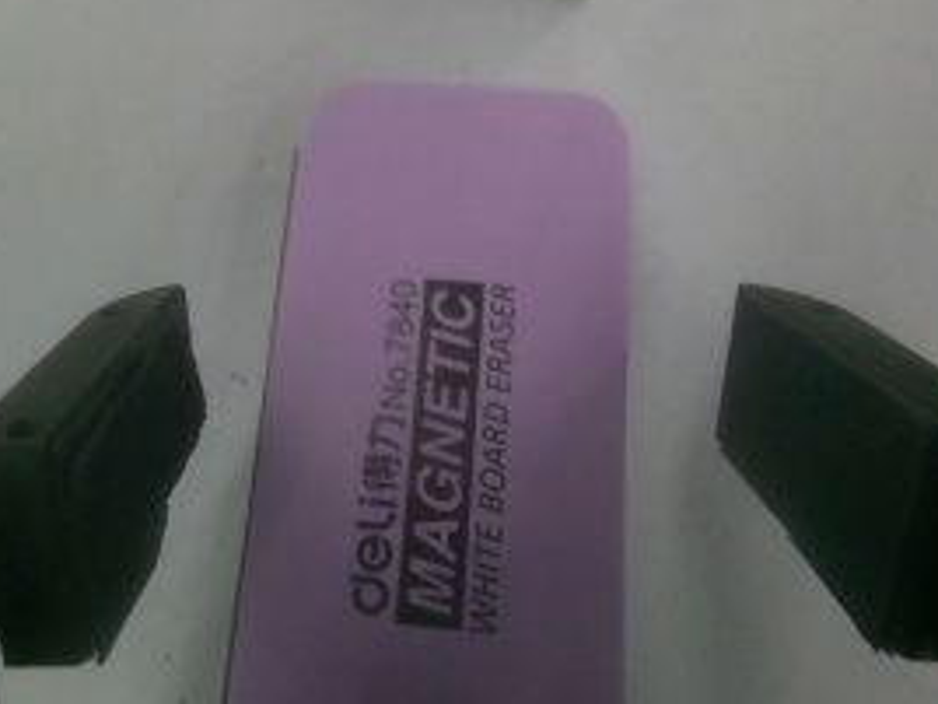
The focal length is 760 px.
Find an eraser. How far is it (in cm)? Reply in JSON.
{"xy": [432, 565], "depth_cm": 10.2}
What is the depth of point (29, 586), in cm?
6.6
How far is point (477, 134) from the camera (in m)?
0.121
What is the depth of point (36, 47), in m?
0.162
